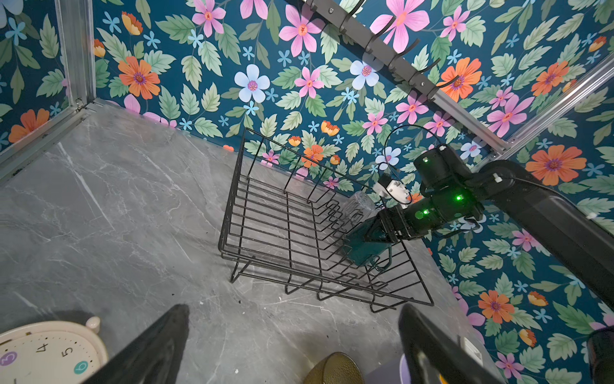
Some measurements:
Would a 10 cm advance of the TCP along its approach vector fall short of the cream round clock? True or false?
Answer: false
Is the cream round clock right of the gripper or left of it?
Answer: Looks like left.
up or down in the picture so the gripper points at the cream round clock
Answer: Down.
